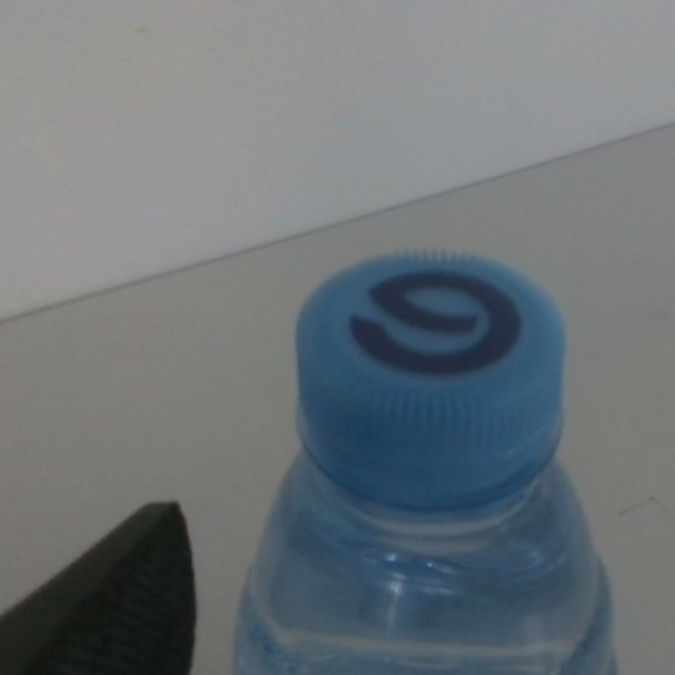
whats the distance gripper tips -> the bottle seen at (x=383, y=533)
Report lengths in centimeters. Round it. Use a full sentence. Distance from the claw tips to the bottle seen at (x=383, y=533) is estimated at 16 cm.
